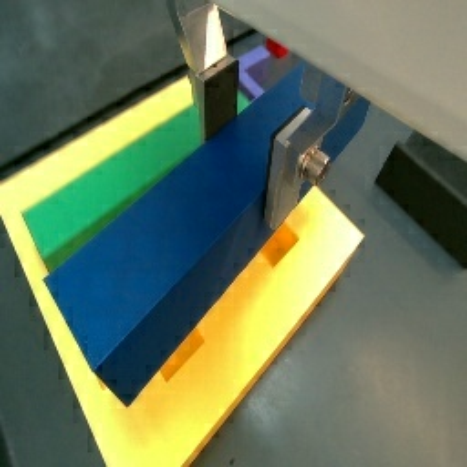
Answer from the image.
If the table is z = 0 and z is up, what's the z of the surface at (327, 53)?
Approx. 8.6 in
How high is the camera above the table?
Approx. 9.8 in
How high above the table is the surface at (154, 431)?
Approx. 2.0 in
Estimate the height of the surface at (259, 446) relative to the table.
Approx. 0.0 in
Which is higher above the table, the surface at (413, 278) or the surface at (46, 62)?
The surface at (46, 62)
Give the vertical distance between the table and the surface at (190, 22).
Approx. 7.5 in
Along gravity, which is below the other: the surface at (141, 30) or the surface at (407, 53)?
The surface at (141, 30)
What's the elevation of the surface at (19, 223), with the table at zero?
Approx. 2.0 in
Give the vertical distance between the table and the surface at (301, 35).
Approx. 8.6 in
